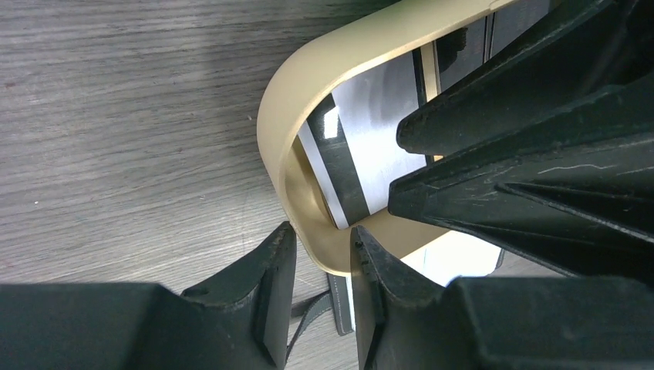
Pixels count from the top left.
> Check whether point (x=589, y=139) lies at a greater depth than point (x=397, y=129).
no
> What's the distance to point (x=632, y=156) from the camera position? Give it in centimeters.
Approximately 7.3 cm.
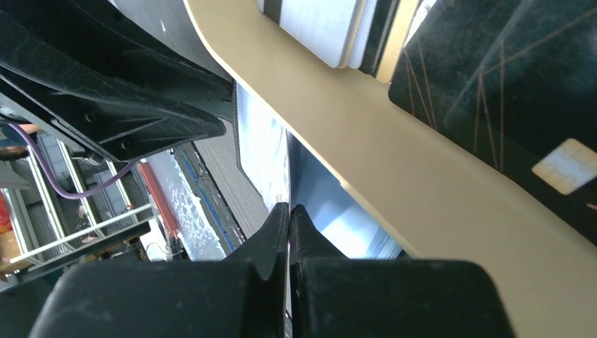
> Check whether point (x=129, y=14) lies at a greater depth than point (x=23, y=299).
no
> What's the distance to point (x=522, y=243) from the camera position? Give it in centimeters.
Approximately 6.7 cm.
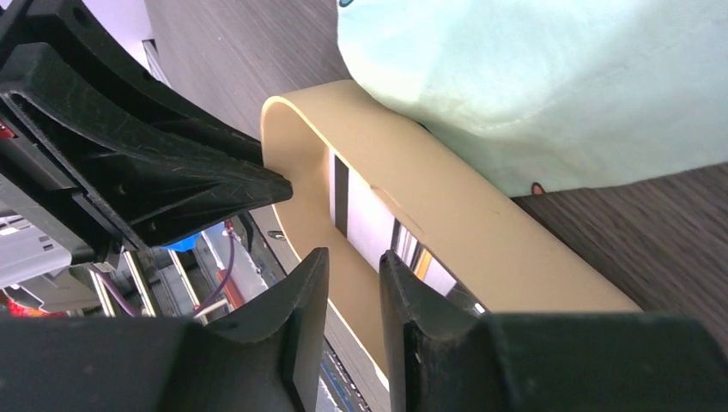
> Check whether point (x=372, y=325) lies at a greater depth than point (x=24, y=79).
yes
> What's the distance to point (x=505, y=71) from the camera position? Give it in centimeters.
Approximately 9.6 cm.
